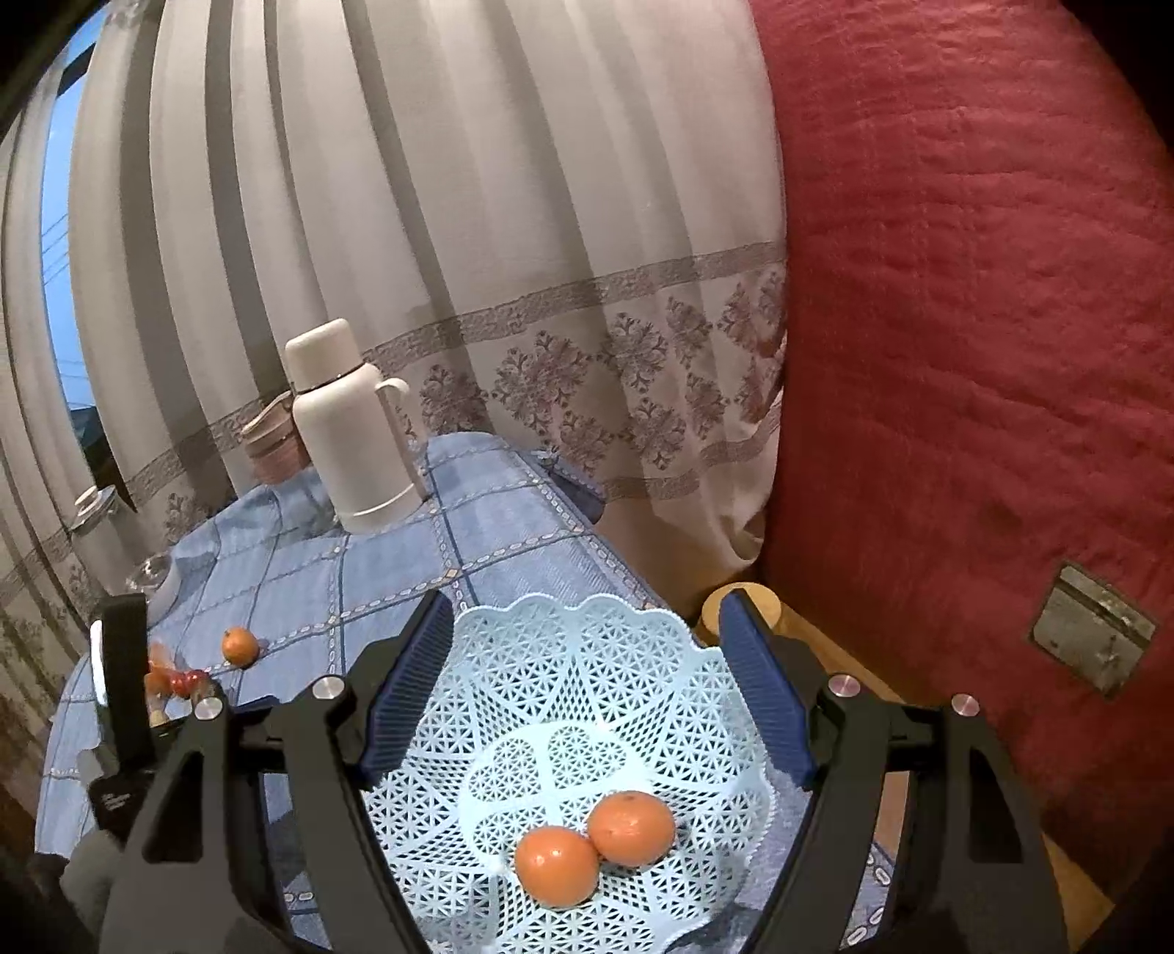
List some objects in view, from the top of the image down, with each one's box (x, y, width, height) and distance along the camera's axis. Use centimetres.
1. beige thermos: [285, 318, 143, 216], 44.8 cm
2. pink container: [241, 392, 69, 94], 45.3 cm
3. light blue plastic basket: [367, 594, 407, 360], 25.0 cm
4. orange fruit: [222, 627, 38, 42], 31.5 cm
5. orange fruit: [587, 791, 89, 76], 15.0 cm

